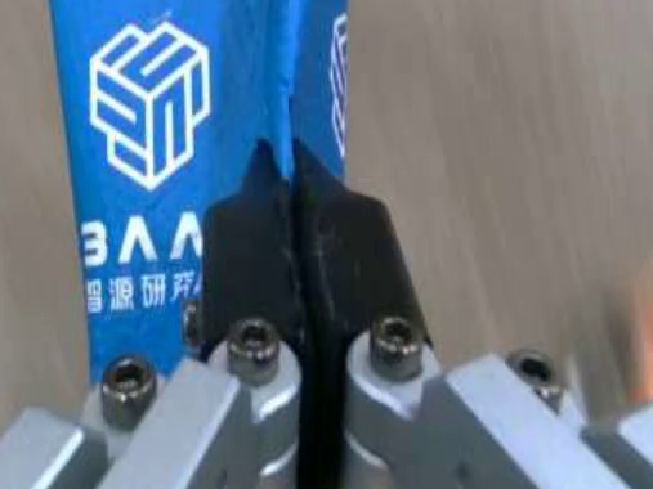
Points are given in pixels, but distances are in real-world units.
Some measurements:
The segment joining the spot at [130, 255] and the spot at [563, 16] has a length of 15 in.
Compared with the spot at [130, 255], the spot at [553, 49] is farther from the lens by 11 in.
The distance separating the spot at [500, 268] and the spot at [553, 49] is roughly 6 in.
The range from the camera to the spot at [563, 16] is 18 in.
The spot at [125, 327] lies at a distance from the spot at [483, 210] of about 10 in.
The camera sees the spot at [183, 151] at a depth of 6 in.
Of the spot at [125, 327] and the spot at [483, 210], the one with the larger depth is the spot at [483, 210].
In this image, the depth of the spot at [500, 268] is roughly 14 in.
